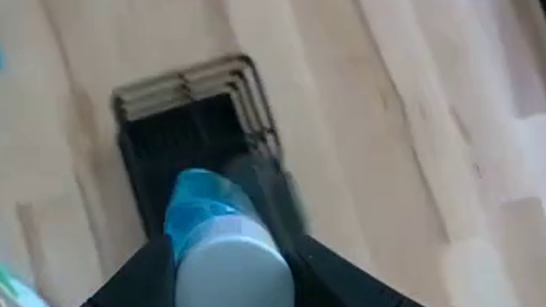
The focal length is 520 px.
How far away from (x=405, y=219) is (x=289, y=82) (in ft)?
0.436

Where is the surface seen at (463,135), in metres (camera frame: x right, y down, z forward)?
(0.140, -0.013, 0.418)

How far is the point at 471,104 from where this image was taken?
42.1cm

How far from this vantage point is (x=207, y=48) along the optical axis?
1.221 feet

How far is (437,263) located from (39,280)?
0.287m

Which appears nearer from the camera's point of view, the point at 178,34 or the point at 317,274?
the point at 317,274

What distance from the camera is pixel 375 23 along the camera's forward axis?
1.329ft

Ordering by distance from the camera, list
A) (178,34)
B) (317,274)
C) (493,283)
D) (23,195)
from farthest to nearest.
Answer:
(493,283)
(178,34)
(23,195)
(317,274)

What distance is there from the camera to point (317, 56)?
393mm

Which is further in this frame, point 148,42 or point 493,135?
point 493,135

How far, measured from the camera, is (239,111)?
37.6 centimetres

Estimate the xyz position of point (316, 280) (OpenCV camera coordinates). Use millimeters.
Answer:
(6, 20, 82)

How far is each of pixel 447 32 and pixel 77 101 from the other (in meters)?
0.278

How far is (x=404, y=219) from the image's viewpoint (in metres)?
0.402

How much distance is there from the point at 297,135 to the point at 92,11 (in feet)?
0.555

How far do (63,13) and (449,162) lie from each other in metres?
0.301

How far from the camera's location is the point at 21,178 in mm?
330

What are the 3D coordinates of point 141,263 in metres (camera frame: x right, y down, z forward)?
(-0.023, 0.019, 0.087)

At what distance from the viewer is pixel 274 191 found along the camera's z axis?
0.897ft

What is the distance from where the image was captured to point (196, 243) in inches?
3.70

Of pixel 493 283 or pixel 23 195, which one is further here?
pixel 493 283

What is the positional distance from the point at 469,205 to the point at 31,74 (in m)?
0.333

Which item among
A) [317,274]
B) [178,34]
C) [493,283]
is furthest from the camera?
[493,283]
